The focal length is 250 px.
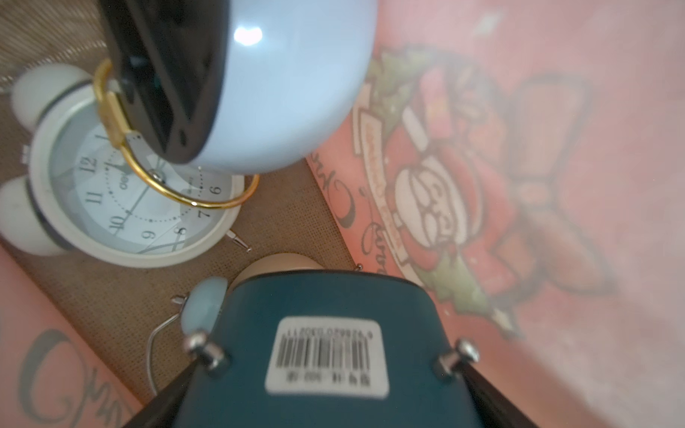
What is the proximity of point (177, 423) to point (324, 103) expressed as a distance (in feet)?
0.28

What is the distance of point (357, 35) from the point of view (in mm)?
64

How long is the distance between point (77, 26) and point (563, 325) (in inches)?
9.40

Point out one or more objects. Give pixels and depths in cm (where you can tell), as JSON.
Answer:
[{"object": "white twin-bell clock", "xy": [137, 187]}, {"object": "teal alarm clock", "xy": [323, 382]}, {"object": "pale blue domed clock", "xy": [292, 90], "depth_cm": 5.9}]

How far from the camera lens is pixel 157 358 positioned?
144 millimetres

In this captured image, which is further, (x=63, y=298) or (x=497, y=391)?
(x=63, y=298)

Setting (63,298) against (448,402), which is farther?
(63,298)

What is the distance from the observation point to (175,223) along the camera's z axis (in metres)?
0.12

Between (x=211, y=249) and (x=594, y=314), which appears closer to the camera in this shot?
(x=594, y=314)

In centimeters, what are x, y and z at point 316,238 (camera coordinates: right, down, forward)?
(-1.9, 1.7, 18.5)

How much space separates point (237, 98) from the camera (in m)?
0.05

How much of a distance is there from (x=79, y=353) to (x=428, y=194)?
0.18 m

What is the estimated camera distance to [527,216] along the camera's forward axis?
63 mm

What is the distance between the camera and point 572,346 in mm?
67

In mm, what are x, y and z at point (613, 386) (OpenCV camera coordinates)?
(66, 40, 63)

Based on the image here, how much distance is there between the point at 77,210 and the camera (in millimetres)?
100

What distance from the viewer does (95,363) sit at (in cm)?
12.9

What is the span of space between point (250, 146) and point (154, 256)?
86 millimetres
